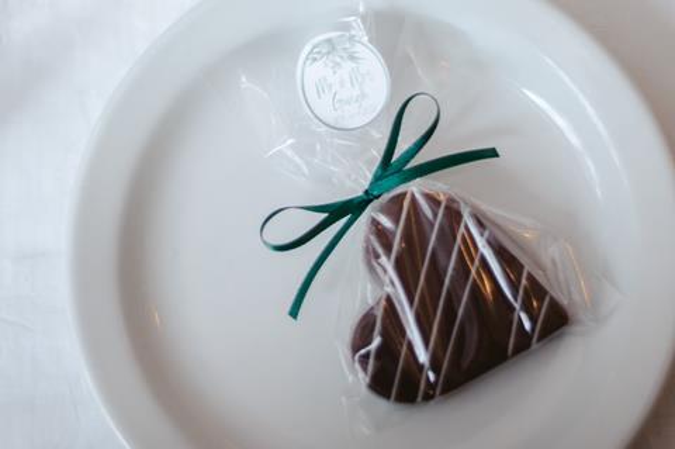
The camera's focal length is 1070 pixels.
Work out how far the embossed white seal is from the camera's viewpoint. In mm, please. Digits only.
387
Let me know the depth of the chocolate heart. In mm, please. Digits only.
368
Quick check: how far is the chocolate heart near (445, 299) from the embossed white seal near (343, 80)? In mm, please. Digits only.
87
Work out how far the green ribbon is from the camera's viewpoint. In mm, please. Digits only.
386
Judging from the image, how far is the ribbon tail near (321, 263) from point (364, 258)? In mm, please. Digits only.
17
Compute the depth of point (364, 258) in camera coordinates. In mm, please. Digits only.
379
Need depth of the ribbon tail near (321, 263) from the camera. In mm, please. Digits only.
385
Not the pixel distance, the real one: how far is point (613, 294) from the green ribbon near (370, 194)? In mm, please. Digits only.
93
